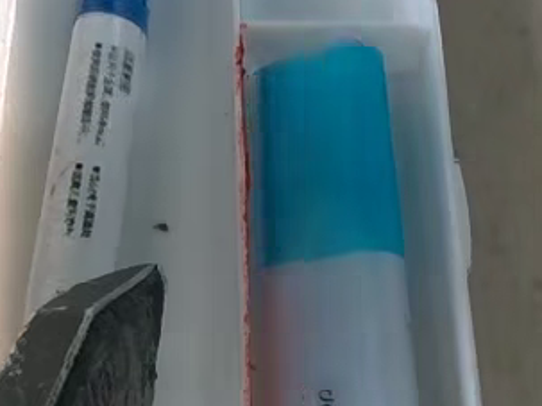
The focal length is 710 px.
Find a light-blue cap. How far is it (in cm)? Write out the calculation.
Pixel: (326, 161)
Edges: (257, 159), (393, 147)
Apparent size = sqrt((393 - 257)^2 + (159 - 147)^2) = 137 px
True size ≈ 2.3 cm
Distance from the camera = focal length * true size / apparent size = 710 * 2.3 / 137 = 11.9 cm
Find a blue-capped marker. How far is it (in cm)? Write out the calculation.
Pixel: (83, 201)
Edges: (64, 94), (134, 106)
Apparent size = sqrt((134 - 64)^2 + (106 - 94)^2) = 71 px
True size ≈ 1.2 cm
Distance from the camera = focal length * true size / apparent size = 710 * 1.2 / 71 = 12.0 cm
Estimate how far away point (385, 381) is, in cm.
10.8
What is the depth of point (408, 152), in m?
0.134
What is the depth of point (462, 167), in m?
0.141
